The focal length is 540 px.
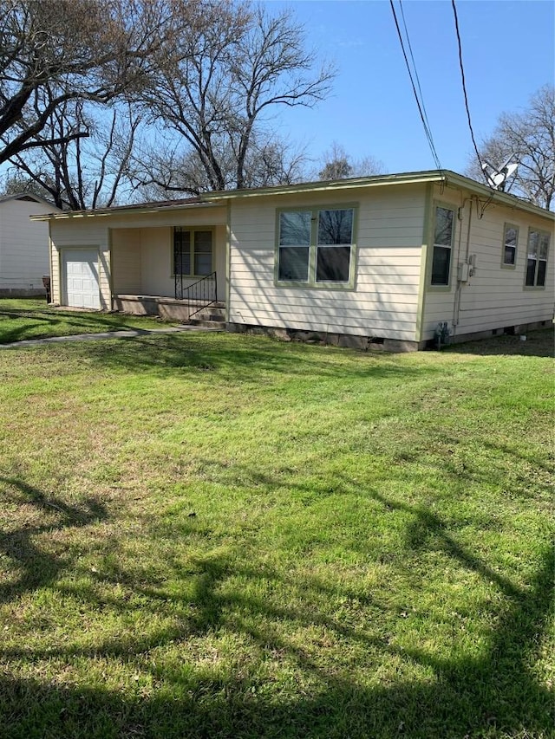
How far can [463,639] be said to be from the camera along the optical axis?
218cm

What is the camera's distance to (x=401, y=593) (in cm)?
246

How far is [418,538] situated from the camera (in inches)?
115

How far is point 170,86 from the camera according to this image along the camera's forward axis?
16328mm

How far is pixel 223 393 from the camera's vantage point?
6055 millimetres

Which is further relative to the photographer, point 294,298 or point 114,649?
point 294,298

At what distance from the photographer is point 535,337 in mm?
12562

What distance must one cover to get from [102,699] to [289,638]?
0.72 meters

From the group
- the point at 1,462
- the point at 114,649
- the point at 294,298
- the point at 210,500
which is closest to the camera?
the point at 114,649

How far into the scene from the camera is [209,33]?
18562 mm

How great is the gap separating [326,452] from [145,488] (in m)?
1.37

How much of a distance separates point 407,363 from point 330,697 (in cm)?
679

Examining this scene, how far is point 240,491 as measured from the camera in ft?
11.5

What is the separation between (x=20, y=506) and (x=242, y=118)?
27.5 meters

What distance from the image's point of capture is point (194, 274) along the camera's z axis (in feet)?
50.8

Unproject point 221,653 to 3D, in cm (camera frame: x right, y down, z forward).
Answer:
(-21, 109, 209)

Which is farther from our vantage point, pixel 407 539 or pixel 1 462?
pixel 1 462

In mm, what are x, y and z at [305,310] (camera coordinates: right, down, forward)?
(566, -1185, 10938)

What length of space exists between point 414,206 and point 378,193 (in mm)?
731

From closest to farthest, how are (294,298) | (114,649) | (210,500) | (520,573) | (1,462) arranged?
1. (114,649)
2. (520,573)
3. (210,500)
4. (1,462)
5. (294,298)

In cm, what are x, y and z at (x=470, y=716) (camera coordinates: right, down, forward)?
(65, 117, 183)

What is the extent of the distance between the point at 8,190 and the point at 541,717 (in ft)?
133

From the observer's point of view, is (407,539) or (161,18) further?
(161,18)
